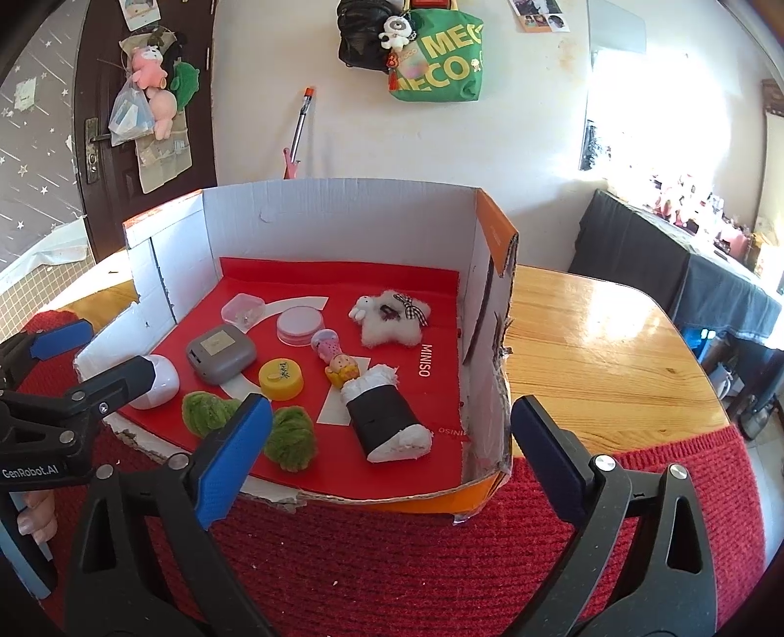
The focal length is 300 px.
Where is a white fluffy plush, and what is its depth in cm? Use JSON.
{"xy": [392, 319], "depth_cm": 23.0}
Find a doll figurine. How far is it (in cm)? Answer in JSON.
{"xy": [338, 363], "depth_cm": 19.4}
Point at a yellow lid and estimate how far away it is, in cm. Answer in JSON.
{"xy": [281, 379], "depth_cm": 18.2}
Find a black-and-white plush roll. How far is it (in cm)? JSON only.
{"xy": [387, 417], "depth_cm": 15.2}
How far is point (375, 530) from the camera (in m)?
0.12
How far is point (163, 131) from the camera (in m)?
0.71
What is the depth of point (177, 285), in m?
0.24
